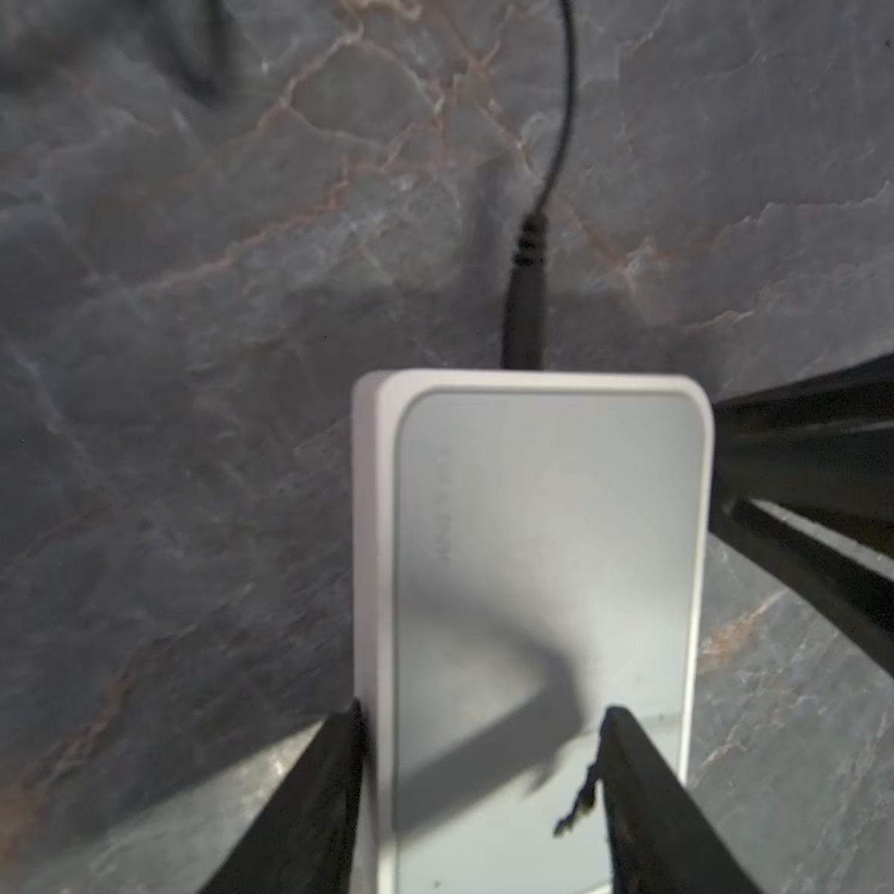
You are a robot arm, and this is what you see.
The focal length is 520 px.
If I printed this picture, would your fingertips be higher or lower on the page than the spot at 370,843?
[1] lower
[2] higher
2
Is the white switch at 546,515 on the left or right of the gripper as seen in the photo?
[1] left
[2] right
2
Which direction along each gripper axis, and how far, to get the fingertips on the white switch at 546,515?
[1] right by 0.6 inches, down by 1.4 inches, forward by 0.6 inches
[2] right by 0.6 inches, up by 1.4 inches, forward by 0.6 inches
2
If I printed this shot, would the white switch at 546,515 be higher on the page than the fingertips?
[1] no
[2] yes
2
